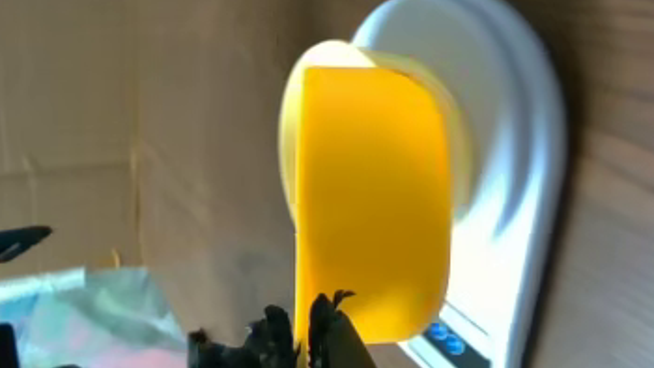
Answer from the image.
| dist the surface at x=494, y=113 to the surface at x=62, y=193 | 0.918 metres |
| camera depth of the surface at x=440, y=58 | 0.290 metres |
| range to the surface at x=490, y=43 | 0.272 metres |
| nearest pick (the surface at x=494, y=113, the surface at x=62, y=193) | the surface at x=494, y=113 |
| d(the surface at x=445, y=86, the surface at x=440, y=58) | 0.014 metres |
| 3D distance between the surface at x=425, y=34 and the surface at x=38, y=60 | 0.820 metres |
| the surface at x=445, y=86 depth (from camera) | 0.288 metres |
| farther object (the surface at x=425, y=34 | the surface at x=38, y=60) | the surface at x=38, y=60 |
